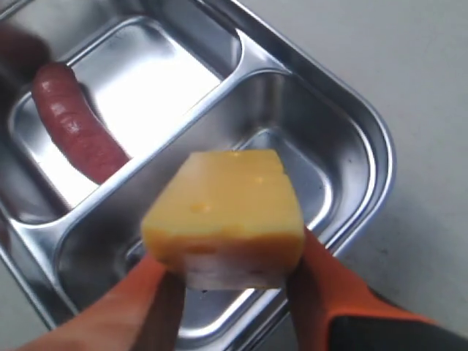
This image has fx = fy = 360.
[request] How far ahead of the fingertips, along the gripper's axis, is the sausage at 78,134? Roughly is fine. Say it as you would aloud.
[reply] Ten centimetres
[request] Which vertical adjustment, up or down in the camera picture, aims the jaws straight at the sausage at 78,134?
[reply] Up
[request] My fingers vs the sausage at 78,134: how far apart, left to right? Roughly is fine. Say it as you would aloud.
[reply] Left: nine centimetres
